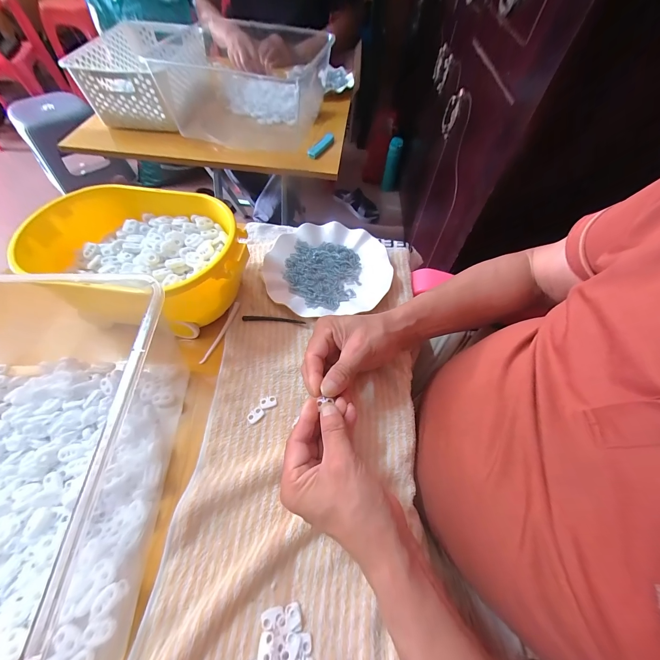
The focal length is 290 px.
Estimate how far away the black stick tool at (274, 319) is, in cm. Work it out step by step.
Opposite edges: (241, 317), (305, 321)
Real size parallel to the image plane ~ 8.6 cm
Apparent size = sqrt((305 - 241)**2 + (321 - 317)**2) = 64 px
Distance from the camera = focal length * real size / apparent size = 290 * 8.6 / 64 = 39.0 cm
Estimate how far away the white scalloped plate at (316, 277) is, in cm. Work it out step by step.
Opposite edges: (261, 269), (393, 269)
Real size parallel to the image plane ~ 19.8 cm
Apparent size = 393 - 261 = 132 px
Distance from the camera = focal length * real size / apparent size = 290 * 19.8 / 132 = 43.5 cm
